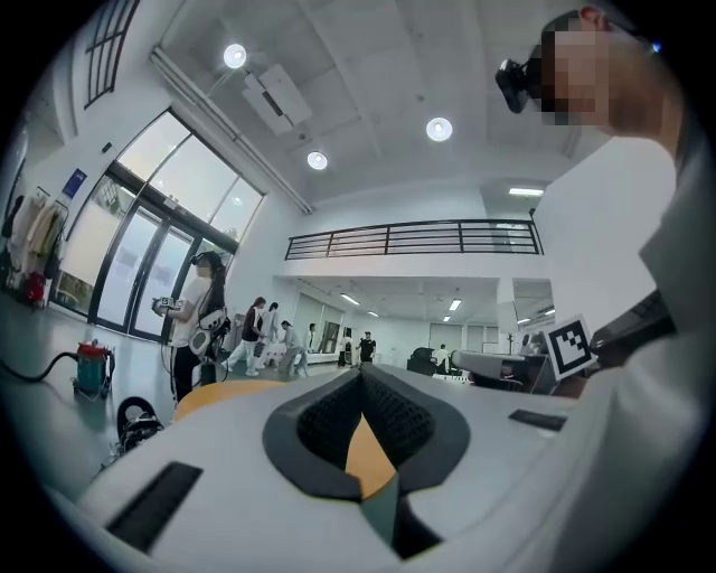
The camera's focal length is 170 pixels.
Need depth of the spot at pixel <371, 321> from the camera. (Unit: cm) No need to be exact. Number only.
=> 627
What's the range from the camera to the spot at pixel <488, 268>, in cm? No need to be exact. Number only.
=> 229
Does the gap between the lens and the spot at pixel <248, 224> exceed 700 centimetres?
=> no
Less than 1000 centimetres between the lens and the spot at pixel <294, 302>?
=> yes
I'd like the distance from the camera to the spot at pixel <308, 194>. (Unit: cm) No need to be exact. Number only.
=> 477
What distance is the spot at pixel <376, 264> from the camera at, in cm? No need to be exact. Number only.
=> 308
